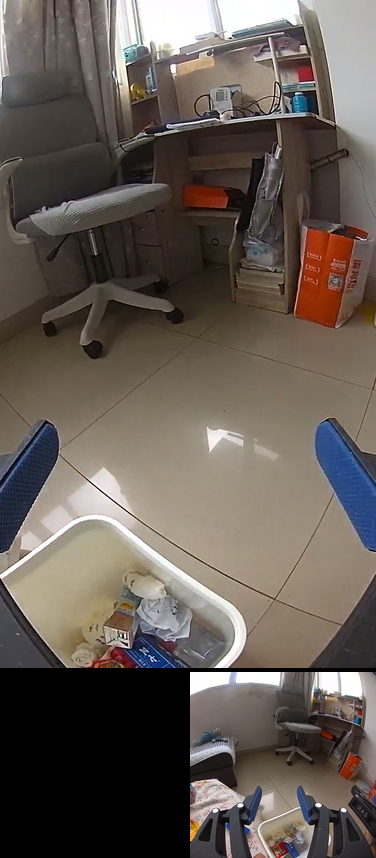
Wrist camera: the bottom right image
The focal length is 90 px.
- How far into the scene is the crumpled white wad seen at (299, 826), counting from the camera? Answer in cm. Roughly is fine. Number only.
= 36
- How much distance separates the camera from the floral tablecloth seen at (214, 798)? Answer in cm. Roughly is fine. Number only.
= 30
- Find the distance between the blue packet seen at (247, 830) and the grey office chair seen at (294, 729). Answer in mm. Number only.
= 885
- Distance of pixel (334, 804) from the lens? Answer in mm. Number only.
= 630
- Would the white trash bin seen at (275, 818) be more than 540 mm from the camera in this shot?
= no
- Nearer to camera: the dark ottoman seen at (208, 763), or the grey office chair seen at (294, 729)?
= dark ottoman
